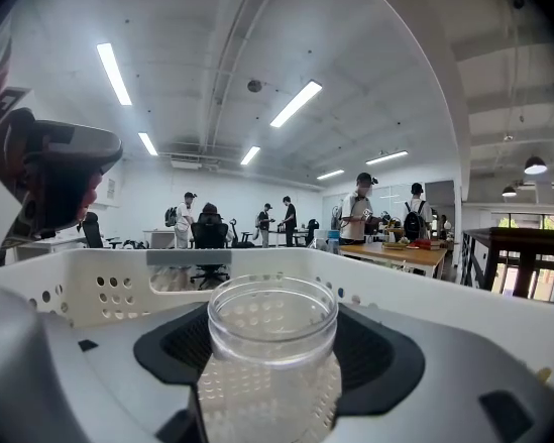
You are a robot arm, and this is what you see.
How far does the camera sit from pixel 371,146? Answer: 4.6 m
What's the additional depth of pixel 302,204 compared with pixel 193,138? Answer: 2.9 m
Work out how far pixel 351,104 is from pixel 314,172. Answer: 4.0 m
How far away from the viewer does pixel 152,205 sit? Answer: 4.4 m
Let me check the distance from pixel 193,138 to pixel 271,199. Answer: 3.7 m
Estimate the camera's range to pixel 271,199. Answer: 6.3 m
